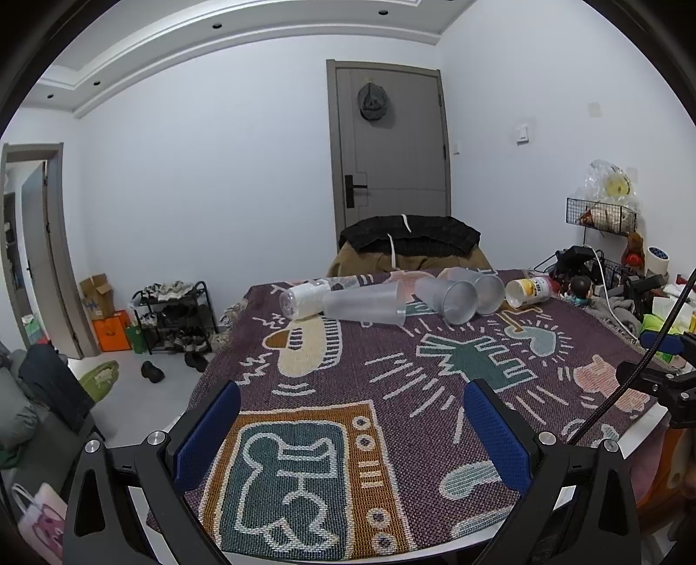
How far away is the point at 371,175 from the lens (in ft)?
5.703

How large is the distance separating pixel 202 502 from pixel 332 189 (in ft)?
6.073

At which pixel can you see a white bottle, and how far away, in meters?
(305,300), 0.533 meters

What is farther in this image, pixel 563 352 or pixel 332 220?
pixel 332 220

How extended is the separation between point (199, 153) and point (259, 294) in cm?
161.0

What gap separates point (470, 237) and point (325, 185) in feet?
4.019

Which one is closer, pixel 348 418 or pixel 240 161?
pixel 348 418

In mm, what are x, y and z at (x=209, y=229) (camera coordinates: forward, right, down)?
(1709, -1030, -527)

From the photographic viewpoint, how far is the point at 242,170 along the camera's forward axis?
1599 mm

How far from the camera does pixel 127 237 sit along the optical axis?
1.585 metres

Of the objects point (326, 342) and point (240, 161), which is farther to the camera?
point (240, 161)

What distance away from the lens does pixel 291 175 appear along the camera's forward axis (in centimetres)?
167.0

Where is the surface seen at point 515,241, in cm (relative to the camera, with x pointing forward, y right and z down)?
(122.0, 88.8, -32.4)

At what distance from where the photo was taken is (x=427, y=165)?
175.3cm

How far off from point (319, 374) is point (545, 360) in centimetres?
36.4

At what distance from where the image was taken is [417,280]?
603 millimetres

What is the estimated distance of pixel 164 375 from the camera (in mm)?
1519

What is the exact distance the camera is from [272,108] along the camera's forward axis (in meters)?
1.456
